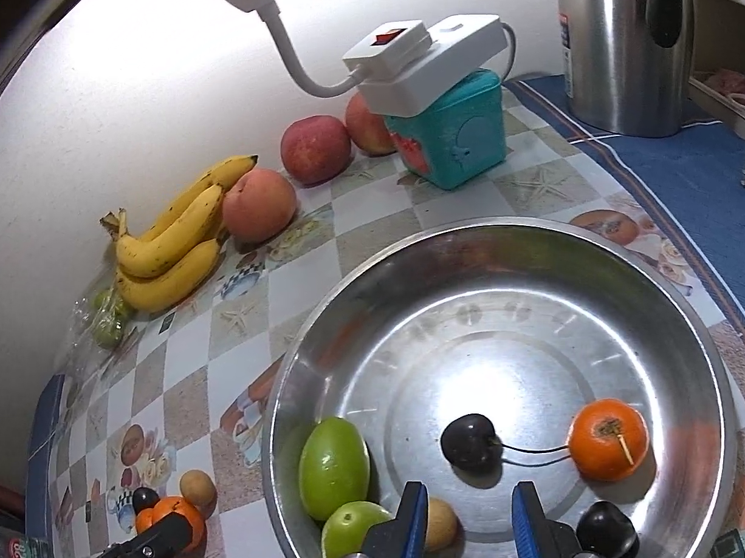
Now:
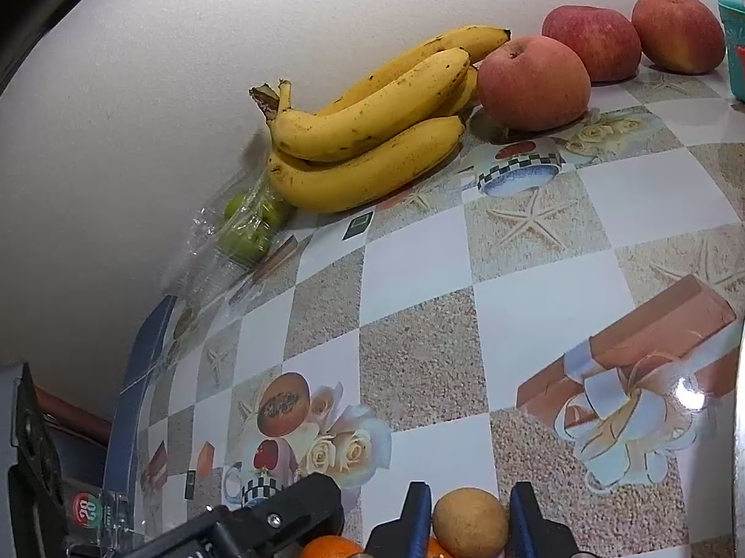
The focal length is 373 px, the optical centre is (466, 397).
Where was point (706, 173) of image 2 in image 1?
[338, 257]
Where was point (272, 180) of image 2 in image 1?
[119, 289]
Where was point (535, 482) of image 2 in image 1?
[227, 466]
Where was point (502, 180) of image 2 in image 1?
[233, 287]
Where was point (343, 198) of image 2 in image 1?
[158, 303]
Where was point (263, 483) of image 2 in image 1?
[126, 494]
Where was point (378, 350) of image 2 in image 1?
[171, 405]
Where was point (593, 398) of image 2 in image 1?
[247, 418]
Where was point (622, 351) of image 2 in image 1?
[260, 391]
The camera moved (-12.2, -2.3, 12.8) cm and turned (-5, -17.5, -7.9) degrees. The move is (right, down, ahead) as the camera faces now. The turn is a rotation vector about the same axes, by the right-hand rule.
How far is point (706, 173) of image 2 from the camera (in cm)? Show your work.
Same point in image 1: (338, 257)
Lens distortion: too large to triangulate
Depth by eye ≈ 13.4 cm
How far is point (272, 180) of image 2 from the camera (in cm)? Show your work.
Same point in image 1: (119, 289)
Lens distortion: too large to triangulate
Depth by eye ≈ 23.9 cm
